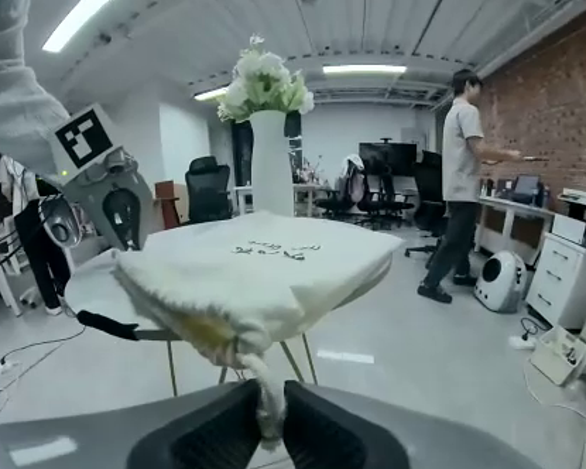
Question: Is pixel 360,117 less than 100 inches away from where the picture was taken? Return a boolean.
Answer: false

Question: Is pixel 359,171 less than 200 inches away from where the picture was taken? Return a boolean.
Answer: true

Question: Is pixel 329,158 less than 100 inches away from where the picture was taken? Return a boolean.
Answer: false

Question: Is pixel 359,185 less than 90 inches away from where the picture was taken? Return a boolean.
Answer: false

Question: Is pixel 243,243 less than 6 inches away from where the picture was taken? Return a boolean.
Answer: false

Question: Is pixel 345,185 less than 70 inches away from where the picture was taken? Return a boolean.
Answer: false

